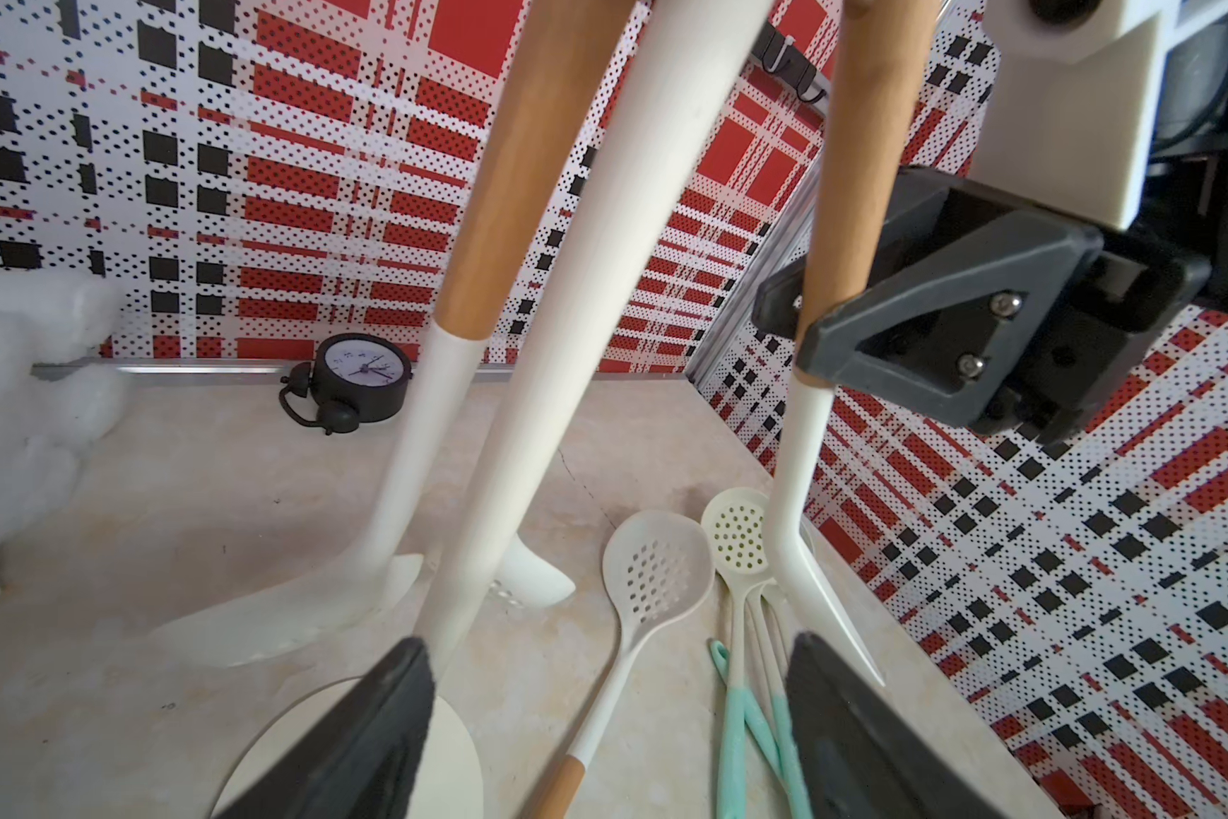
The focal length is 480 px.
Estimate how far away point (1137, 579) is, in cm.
52.4
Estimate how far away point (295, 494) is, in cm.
38.8
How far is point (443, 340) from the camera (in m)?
0.133
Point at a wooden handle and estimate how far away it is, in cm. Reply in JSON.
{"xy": [889, 22], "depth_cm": 9.7}
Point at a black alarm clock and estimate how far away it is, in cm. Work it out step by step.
Pixel: (357, 375)
Opposite edges: (303, 425), (395, 346)
Size in pixels = √((395 - 303)² + (425 - 346)²) = 121 px
Actual size ≈ 11.4 cm
Distance from the camera = focal length × actual size / size in pixels = 480 × 11.4 / 121 = 45.2 cm
